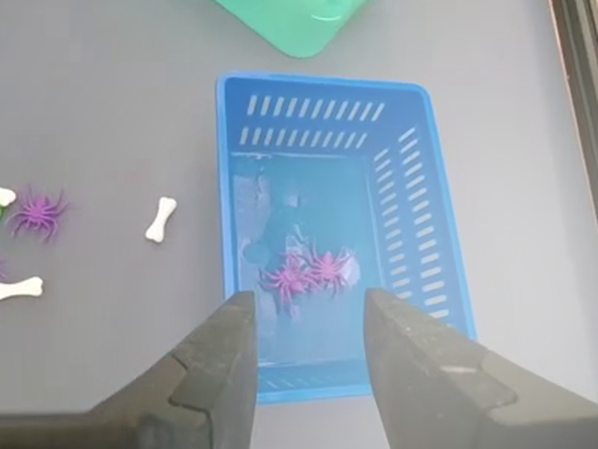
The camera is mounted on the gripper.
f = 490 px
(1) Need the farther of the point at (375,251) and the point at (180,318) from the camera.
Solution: The point at (375,251) lies farther out.
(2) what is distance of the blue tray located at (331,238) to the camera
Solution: Around 28.3 centimetres.
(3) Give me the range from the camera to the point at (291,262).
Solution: I'd say 27.0 centimetres.
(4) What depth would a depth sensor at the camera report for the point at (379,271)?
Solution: I'd estimate 28.4 centimetres.
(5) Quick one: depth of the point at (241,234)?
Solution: Close to 26.9 centimetres.
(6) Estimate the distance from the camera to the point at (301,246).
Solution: I'd estimate 27.6 centimetres.
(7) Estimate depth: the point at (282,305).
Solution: I'd say 26.2 centimetres.
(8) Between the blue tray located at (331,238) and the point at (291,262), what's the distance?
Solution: The distance is about 3.0 centimetres.
